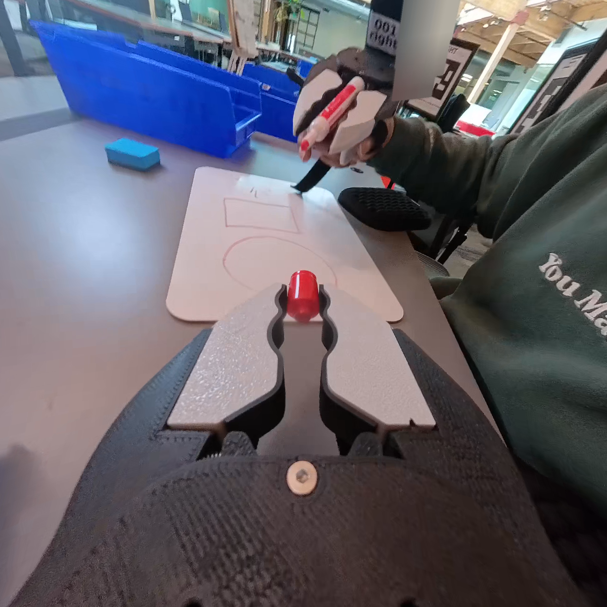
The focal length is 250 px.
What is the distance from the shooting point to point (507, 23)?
4.968 m

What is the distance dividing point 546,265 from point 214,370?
28.9 cm

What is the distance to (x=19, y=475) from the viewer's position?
0.118 m

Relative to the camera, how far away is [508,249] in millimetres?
272

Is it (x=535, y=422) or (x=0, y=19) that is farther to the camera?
(x=0, y=19)

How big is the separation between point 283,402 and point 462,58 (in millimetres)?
1830

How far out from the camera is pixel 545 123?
0.329 m

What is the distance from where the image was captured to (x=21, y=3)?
257.4 cm

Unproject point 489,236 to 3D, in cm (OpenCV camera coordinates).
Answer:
(30.7, -11.1, 41.9)

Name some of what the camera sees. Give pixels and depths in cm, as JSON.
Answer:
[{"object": "whiteboard", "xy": [282, 249], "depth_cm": 30.1}, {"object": "drawn square", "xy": [260, 217], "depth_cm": 34.2}, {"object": "grey table", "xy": [82, 262], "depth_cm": 21.4}, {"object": "marker", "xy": [332, 111], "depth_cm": 24.2}, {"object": "blue bin", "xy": [157, 95], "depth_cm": 40.0}, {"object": "red cap", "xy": [302, 294], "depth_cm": 13.2}]

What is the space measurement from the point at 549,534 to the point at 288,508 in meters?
0.190

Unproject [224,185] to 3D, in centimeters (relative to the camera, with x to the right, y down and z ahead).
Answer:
(-11.8, -17.7, 38.2)

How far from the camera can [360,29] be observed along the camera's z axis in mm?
4956

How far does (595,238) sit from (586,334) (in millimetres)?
80

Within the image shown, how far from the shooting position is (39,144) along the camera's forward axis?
334 mm

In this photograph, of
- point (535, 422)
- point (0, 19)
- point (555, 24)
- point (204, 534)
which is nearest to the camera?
point (204, 534)

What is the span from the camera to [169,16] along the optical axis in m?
4.089

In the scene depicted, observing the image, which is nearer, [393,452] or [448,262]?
[393,452]
